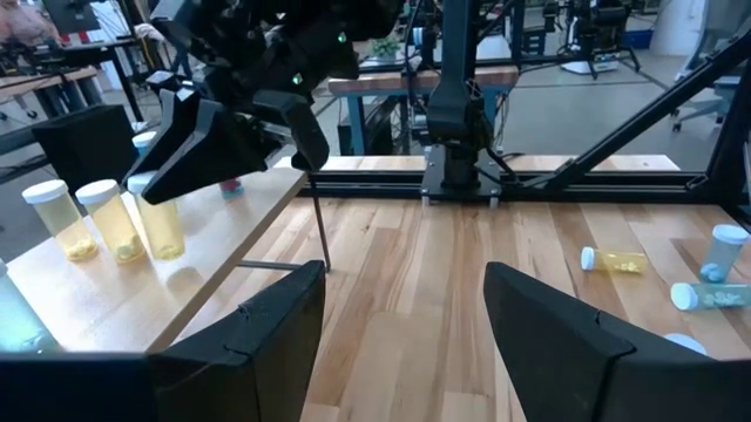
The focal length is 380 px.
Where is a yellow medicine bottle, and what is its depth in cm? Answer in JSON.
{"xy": [160, 220], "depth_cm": 27.1}
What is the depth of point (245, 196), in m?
0.38
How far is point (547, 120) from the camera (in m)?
3.11
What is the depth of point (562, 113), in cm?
321.0
